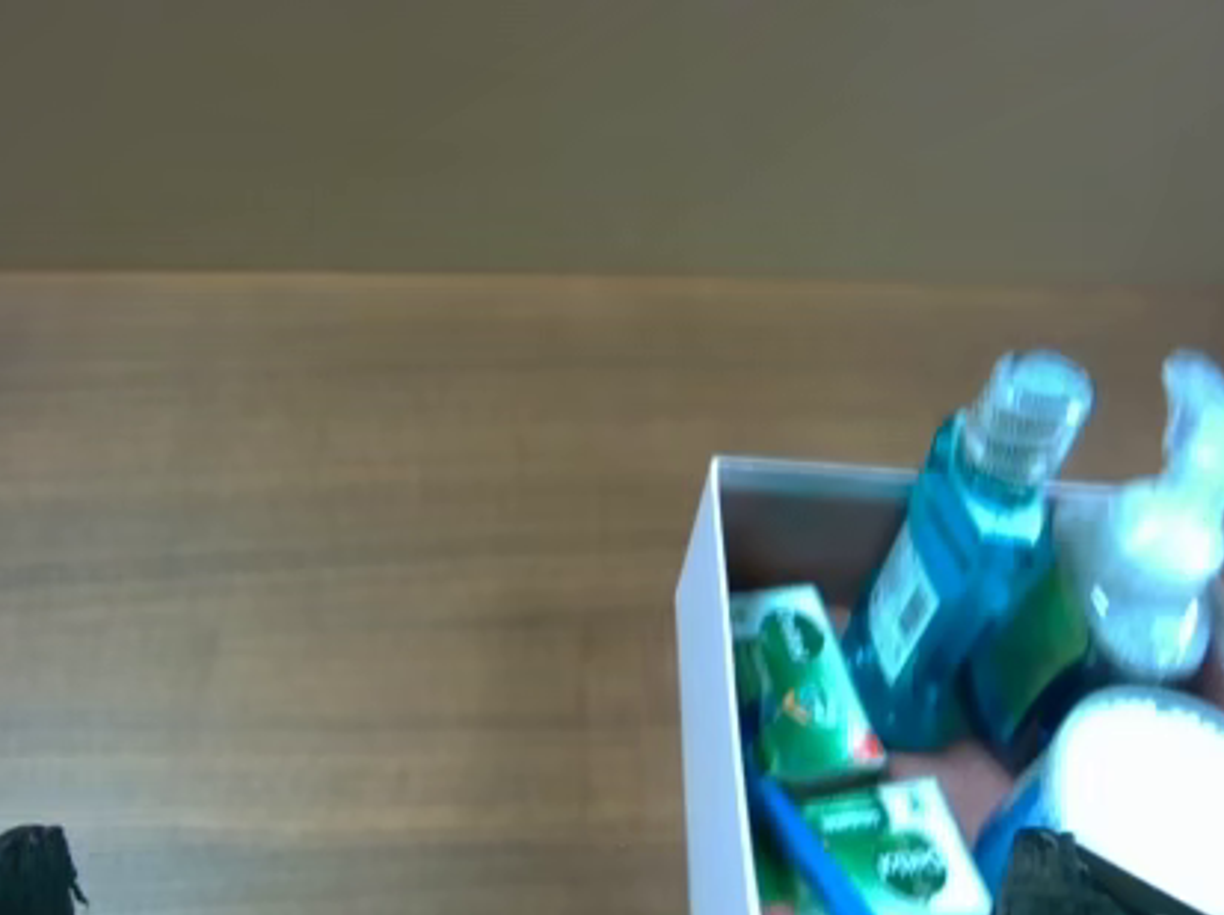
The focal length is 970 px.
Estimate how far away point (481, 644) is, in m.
0.436
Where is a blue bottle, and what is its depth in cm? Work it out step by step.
Position in the image: (964, 564)
Edge pixels: (906, 520), (1033, 578)
Span in pixels = √((1033 - 906)² + (578 - 520)²) = 140 px
Physical span ≈ 5.2 cm
Distance from the camera = focal length · physical span / span in pixels = 970 · 5.2 / 140 = 36.0 cm
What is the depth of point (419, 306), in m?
0.600
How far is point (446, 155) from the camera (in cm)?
56.5
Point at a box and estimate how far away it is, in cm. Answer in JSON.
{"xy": [798, 519], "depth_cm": 40.5}
